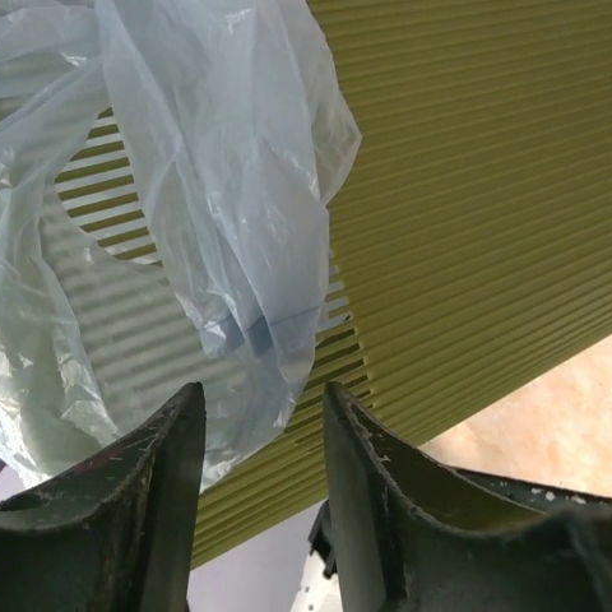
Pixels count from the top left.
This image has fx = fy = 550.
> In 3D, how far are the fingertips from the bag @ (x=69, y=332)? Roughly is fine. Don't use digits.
Five centimetres
